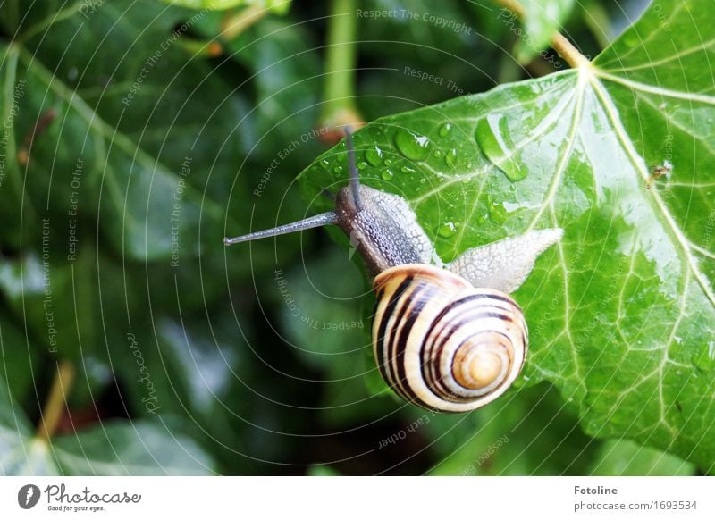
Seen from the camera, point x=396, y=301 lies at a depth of 17.4 cm.
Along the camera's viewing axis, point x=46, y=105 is 17.7 cm out.
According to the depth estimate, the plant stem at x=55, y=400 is 19.1 cm from the camera.
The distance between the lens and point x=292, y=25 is 18.3 cm.
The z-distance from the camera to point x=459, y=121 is 16.9 cm.
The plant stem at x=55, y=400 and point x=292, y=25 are 8.0 cm apart.
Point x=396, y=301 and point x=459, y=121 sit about 3.1 cm from each other.
